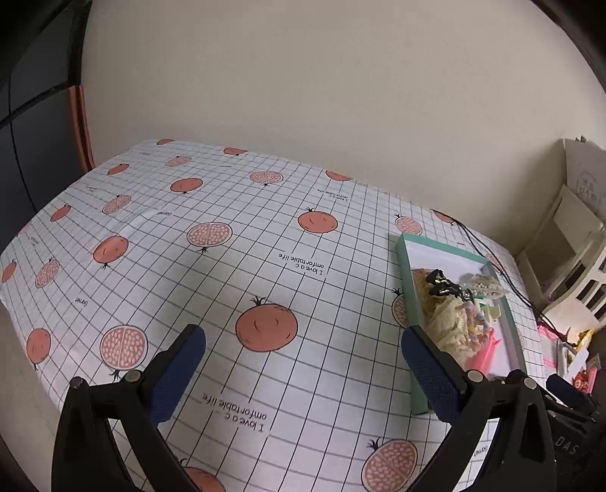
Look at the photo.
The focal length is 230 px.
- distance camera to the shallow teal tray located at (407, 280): 31.2 cm
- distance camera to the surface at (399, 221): 44.7 cm
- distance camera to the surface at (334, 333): 26.1 cm
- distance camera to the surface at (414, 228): 44.0 cm
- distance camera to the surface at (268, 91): 49.1 cm
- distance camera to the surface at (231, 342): 23.4 cm
